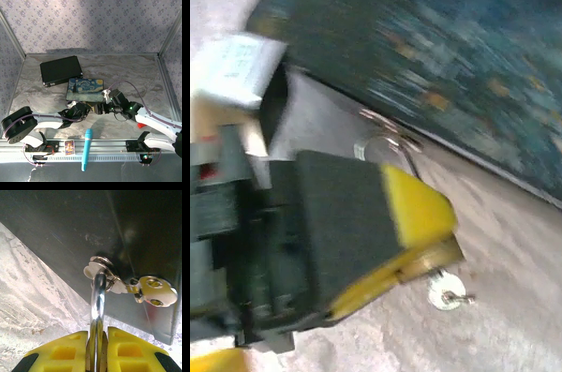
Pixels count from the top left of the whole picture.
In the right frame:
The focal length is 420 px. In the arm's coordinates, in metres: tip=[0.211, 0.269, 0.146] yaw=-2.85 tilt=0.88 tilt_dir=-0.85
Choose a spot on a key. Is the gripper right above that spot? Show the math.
Key: pixel (447, 296)
Going straight down, the gripper lands at: (534, 358)
Offset right in the picture ≈ -0.043 m
Offset up in the picture ≈ 0.033 m
Picture right, in the arm's axes = (cos(yaw), sin(yaw)) = (cos(-2.85), sin(-2.85)) = (-0.958, -0.287)
Picture up, in the arm's axes = (-sin(yaw), cos(yaw)) = (0.287, -0.958)
Move = offset right × picture right + offset up × picture up = -0.043 × (-0.958, -0.287) + 0.033 × (0.287, -0.958) = (0.051, -0.019) m
Target = tip + move = (0.211, 0.269) + (0.051, -0.019) = (0.262, 0.250) m
Distance to move = √(0.051² + (-0.019)²) = 0.054 m
Lined up (within 0.02 m)? 0.054 ≥ 0.02, so no
